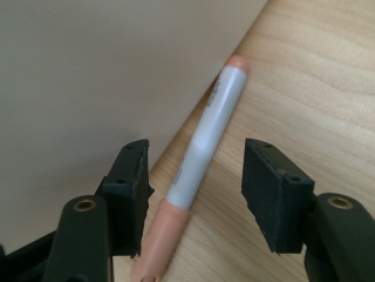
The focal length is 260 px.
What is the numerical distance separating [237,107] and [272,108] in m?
0.019

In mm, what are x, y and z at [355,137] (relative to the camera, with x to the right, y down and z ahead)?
(85, -2, 132)

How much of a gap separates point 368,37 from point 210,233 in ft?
0.445

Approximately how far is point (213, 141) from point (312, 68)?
0.069 metres

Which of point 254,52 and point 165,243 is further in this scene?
point 254,52

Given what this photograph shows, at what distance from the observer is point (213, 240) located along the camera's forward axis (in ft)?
0.444

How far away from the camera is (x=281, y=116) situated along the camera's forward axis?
5.59 inches

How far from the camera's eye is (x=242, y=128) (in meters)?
0.145

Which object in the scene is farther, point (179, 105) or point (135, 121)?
point (179, 105)

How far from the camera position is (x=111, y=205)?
0.071 meters

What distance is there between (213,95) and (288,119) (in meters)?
0.043

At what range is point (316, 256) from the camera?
6.9 centimetres

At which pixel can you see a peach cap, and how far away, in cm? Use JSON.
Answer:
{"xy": [166, 234], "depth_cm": 12.8}

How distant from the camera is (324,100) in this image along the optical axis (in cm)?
13.9

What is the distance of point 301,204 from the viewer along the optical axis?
0.241ft

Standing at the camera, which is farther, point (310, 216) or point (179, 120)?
point (179, 120)

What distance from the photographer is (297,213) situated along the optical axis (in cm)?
7.4

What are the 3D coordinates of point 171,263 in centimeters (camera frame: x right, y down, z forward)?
(-0.9, 6.6, 13.7)
